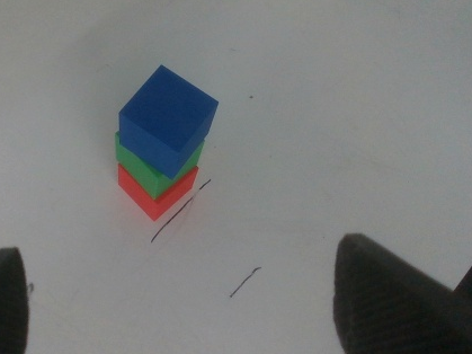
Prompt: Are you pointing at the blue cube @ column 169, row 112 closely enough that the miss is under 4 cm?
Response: yes

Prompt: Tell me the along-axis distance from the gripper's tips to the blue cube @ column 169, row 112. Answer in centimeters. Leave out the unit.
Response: 23.5

